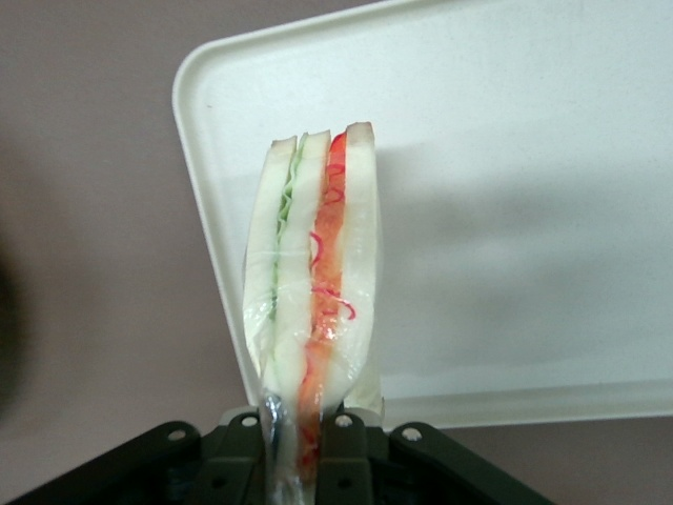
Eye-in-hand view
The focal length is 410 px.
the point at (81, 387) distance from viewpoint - 32.7 cm
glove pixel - no glove in view
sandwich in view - yes
